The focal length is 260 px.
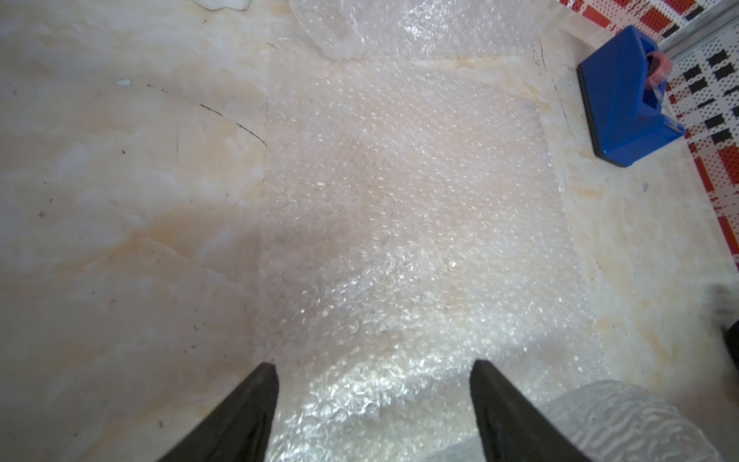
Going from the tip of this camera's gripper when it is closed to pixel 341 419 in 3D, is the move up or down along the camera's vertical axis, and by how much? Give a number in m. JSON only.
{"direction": "down", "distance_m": 0.054}

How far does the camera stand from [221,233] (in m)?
0.155

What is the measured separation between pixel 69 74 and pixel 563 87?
493 millimetres

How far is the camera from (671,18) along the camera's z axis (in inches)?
19.67

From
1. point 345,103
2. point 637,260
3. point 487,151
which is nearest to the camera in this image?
point 345,103

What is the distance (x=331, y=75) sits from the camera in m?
0.214

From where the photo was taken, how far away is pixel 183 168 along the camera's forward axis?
15.6 cm

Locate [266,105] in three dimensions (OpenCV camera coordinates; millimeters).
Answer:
(-76, -83, 187)

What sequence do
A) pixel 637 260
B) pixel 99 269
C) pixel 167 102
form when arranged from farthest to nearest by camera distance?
pixel 637 260
pixel 167 102
pixel 99 269

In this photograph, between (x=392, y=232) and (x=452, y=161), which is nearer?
(x=392, y=232)

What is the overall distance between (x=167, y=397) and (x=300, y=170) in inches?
5.45

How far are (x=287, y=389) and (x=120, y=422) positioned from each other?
0.073m

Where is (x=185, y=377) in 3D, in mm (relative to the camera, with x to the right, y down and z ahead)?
(-95, 71, 132)

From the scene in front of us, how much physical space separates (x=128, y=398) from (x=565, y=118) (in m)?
0.475

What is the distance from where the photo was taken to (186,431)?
126 millimetres

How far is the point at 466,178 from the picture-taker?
0.785 ft

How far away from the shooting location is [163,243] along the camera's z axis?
143 millimetres

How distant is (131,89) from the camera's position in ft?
0.514

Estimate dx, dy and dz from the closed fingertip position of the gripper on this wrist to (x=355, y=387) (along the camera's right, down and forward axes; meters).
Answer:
(-0.011, 0.041, 0.064)

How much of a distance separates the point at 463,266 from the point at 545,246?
10.5 cm

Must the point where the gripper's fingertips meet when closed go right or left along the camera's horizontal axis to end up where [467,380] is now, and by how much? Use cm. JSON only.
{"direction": "right", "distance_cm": 6.9}

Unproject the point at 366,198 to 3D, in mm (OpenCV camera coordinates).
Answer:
(-4, -21, 196)

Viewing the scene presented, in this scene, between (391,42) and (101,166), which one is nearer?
(101,166)

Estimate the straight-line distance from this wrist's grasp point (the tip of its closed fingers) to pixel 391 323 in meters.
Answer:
0.085

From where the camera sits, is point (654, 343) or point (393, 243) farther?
point (654, 343)

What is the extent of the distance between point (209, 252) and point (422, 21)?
241mm

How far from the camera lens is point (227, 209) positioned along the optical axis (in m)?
0.160
